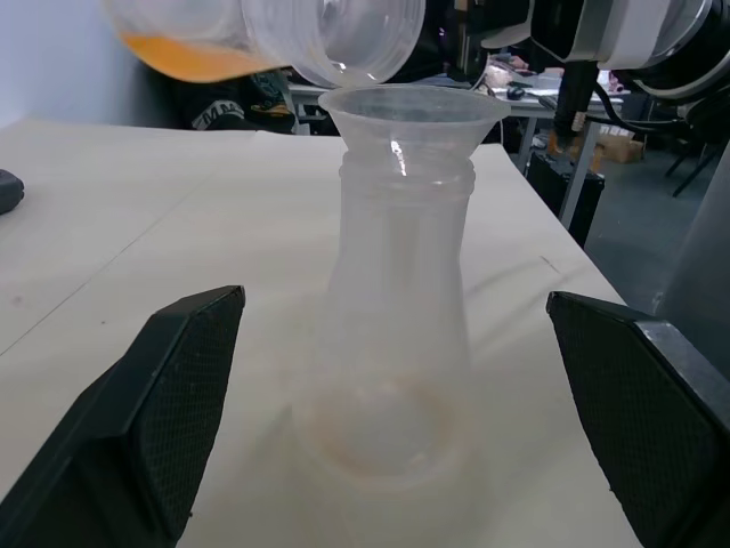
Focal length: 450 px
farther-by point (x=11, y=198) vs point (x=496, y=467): 8.8 inches
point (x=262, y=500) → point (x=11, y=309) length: 8.7 inches
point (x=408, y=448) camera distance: 7.8 inches
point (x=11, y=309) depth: 10.9 inches
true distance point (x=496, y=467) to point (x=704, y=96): 10.8 inches
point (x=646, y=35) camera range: 5.9 inches
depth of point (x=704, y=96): 11.3 inches
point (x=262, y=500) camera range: 6.8 inches
